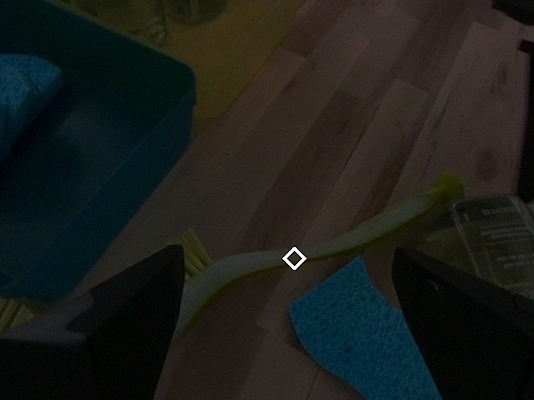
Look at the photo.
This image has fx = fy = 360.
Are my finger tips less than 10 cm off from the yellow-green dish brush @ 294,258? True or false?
False.
